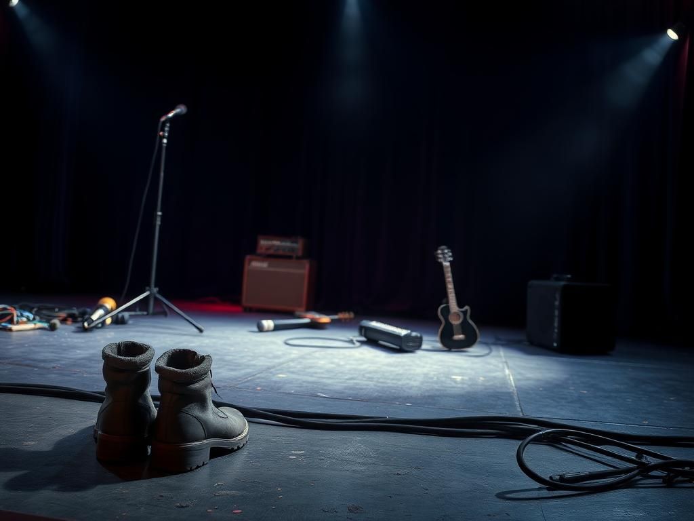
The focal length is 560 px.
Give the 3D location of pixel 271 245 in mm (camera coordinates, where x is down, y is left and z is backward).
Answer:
(-143, 708, -5270)

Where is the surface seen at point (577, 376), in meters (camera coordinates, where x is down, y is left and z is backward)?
(0.55, -1.10, -2.67)

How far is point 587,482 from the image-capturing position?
4.05 ft

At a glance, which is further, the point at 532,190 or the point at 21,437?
the point at 532,190

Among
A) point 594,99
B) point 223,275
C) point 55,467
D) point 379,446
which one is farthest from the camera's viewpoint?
point 223,275

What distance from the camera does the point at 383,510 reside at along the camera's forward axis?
1.06 m

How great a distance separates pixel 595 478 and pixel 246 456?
2.59ft

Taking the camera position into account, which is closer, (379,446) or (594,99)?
(379,446)

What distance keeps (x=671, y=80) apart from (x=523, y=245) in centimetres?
178

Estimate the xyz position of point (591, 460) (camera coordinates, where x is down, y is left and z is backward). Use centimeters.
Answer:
(50, -61, -140)

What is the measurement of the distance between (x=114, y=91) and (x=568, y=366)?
5.41m

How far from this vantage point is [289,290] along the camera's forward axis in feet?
16.9

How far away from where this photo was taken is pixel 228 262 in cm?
596

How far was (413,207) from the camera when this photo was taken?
5.44 meters

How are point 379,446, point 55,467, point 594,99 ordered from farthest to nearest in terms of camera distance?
point 594,99, point 379,446, point 55,467

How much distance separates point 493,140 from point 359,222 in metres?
1.46

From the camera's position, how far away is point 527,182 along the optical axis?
5098mm

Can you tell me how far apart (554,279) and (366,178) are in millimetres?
2319

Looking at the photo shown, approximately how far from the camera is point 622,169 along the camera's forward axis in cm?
478

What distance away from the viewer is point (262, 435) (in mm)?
1479

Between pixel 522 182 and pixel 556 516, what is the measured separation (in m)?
4.39

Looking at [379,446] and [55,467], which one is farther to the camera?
[379,446]

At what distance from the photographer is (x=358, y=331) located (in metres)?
3.76
